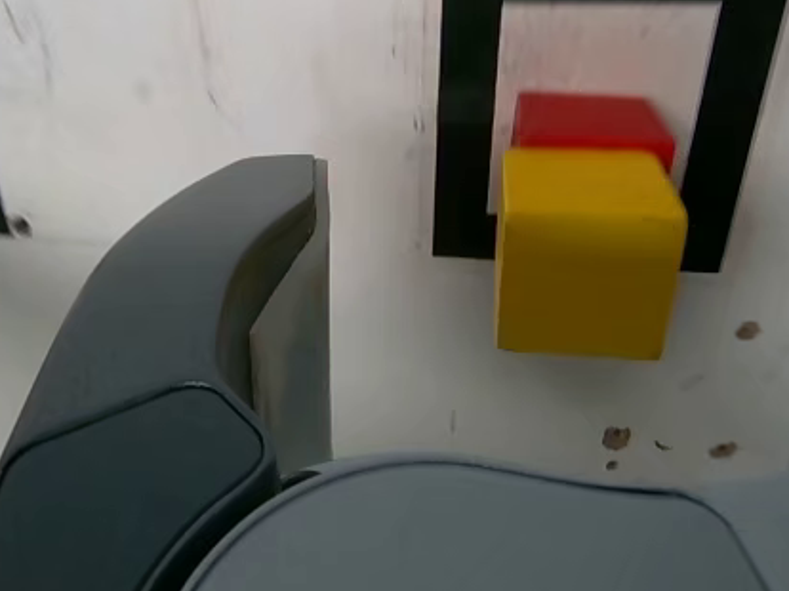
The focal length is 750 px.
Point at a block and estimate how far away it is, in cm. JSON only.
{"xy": [593, 220], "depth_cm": 17.4}
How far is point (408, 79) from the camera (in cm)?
24.1
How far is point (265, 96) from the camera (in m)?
0.254
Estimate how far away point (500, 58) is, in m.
0.231
